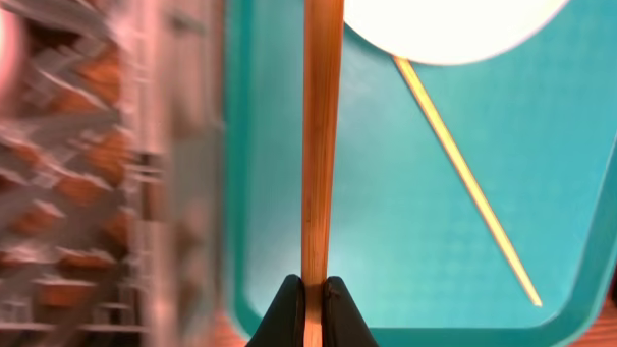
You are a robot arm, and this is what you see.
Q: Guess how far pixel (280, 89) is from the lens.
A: 22.0 cm
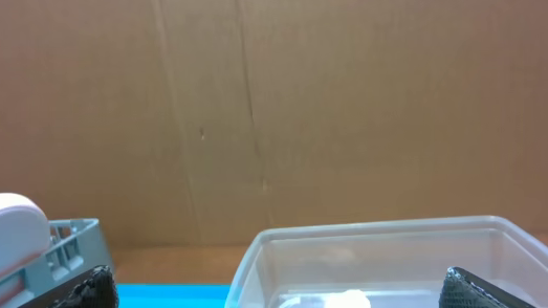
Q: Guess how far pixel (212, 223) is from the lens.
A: 68.3 cm
